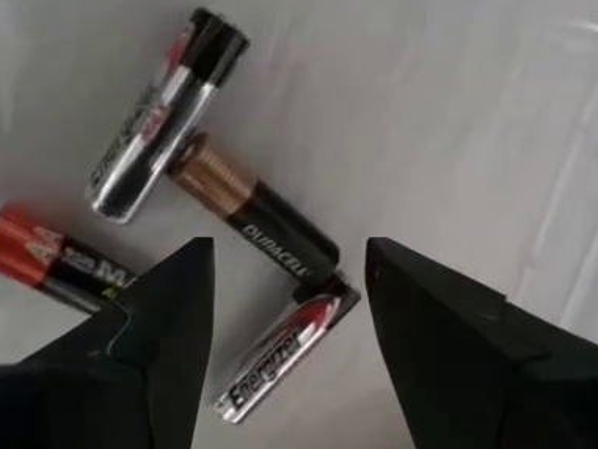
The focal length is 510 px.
Query: To aim at the dark battery located at [209, 175], must I shift up or down in what my camera sees?
Result: In the picture, up.
Query: Test item: indicate whether the dark battery located at [209, 175] is located left or right of the gripper.
Result: For the dark battery located at [209, 175], it's left.
Query: How far should you strafe to line up with the black-and-red battery located at [49, 261]? [centimetres] A rough figure will do.
Result: About 5 cm left.
